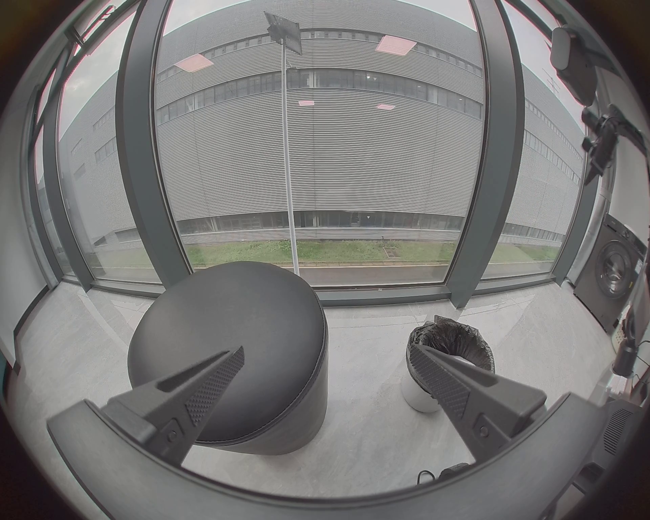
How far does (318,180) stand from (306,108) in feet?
0.89

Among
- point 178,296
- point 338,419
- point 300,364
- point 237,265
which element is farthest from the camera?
point 338,419

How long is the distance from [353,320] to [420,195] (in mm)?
619

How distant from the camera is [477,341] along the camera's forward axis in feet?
1.23

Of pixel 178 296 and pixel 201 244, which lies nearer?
pixel 178 296

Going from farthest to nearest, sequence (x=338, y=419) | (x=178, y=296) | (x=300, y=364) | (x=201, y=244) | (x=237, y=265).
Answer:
(x=201, y=244), (x=338, y=419), (x=237, y=265), (x=178, y=296), (x=300, y=364)

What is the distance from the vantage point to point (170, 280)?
26.56 inches

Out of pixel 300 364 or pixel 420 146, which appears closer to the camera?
pixel 300 364

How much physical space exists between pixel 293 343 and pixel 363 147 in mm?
658

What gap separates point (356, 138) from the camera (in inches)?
21.68

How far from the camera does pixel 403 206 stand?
0.68 m

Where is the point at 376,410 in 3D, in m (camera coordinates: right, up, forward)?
(0.161, -0.473, 0.442)

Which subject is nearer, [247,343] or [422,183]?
[247,343]

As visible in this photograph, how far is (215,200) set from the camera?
25.51 inches

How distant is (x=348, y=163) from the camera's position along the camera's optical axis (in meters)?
0.60

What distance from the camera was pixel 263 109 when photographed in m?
0.48

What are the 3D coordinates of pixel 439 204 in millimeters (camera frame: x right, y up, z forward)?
(505, 252, 674)

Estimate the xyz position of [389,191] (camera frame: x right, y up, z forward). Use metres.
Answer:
(0.256, 0.281, 0.652)

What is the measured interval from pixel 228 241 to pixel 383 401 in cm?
88.9

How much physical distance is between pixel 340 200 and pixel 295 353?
603 mm

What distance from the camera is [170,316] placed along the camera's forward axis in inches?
8.34

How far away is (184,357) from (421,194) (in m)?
0.86

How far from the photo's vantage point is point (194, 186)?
0.61 m
